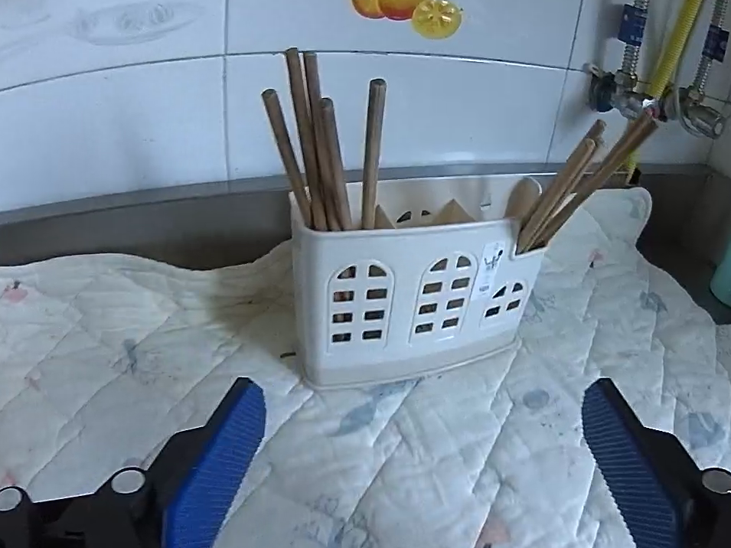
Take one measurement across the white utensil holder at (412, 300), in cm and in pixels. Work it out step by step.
Real span ~ 15.5 cm
Opposite edges: (412, 179), (427, 373)
Span in pixels = sqrt((427 - 412)**2 + (373 - 179)**2) = 195 px
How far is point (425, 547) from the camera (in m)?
0.25
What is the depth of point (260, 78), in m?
0.34
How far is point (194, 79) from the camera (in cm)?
32.1
